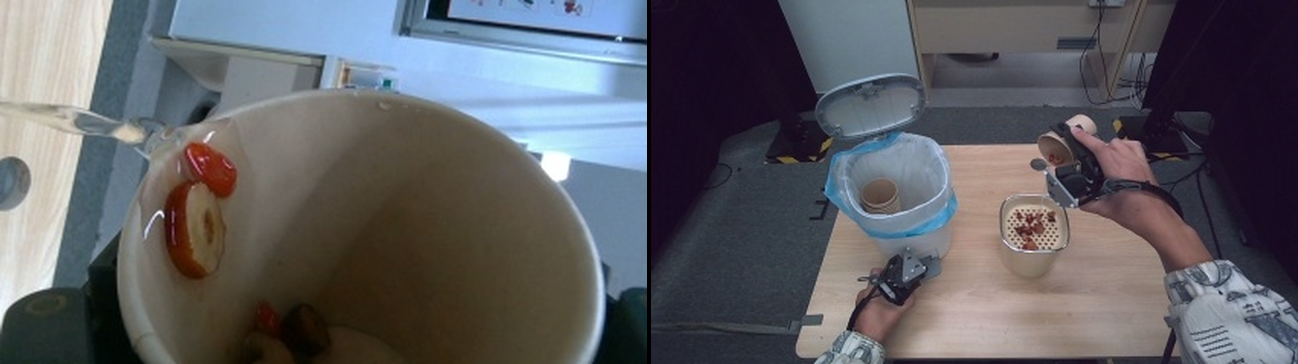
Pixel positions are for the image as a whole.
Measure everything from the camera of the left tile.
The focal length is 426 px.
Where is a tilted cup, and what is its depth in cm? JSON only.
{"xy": [366, 249], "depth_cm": 13.9}
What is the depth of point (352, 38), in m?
1.43
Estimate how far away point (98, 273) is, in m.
0.07
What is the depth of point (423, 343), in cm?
13.2
